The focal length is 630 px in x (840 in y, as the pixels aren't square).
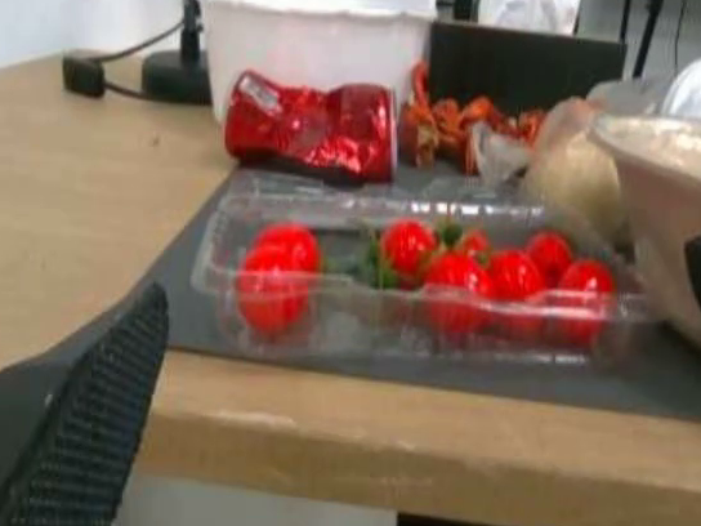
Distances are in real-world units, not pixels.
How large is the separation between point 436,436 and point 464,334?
0.138 feet

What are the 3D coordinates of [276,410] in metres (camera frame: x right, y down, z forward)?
(-0.026, 0.040, 0.228)

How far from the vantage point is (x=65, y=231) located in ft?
1.142

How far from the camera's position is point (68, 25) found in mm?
855

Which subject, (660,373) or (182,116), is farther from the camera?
(182,116)

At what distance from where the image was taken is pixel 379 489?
0.222m

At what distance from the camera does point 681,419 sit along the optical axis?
0.787 feet

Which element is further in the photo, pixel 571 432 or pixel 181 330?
pixel 181 330

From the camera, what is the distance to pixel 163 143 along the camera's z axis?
508 mm

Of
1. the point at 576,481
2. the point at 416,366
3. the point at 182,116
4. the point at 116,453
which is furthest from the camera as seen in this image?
the point at 182,116

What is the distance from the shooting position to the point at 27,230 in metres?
0.344

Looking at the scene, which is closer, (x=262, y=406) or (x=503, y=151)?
(x=262, y=406)

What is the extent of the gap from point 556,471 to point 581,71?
0.564 metres

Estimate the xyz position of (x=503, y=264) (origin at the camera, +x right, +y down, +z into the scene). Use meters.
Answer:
(0.069, 0.001, 0.275)

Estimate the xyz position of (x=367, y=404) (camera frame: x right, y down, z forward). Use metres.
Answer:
(0.008, 0.040, 0.237)

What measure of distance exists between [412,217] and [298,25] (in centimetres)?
19.6

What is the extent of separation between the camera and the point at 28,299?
0.282 metres

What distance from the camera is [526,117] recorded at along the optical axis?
21.30 inches

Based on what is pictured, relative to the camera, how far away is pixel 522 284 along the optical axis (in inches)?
10.72

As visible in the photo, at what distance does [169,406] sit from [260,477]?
0.038m

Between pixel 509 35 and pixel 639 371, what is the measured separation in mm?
479

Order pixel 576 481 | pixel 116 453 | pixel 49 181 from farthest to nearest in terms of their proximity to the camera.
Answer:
1. pixel 49 181
2. pixel 576 481
3. pixel 116 453

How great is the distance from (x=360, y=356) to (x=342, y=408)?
0.091 feet
